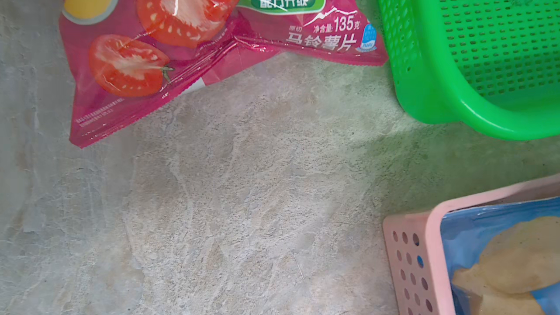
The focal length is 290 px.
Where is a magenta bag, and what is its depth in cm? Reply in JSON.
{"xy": [183, 6], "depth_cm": 14.9}
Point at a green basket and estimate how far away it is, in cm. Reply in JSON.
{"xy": [550, 31], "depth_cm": 29.9}
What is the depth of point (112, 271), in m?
0.22
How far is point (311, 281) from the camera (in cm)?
24.3
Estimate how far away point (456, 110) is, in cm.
16.6
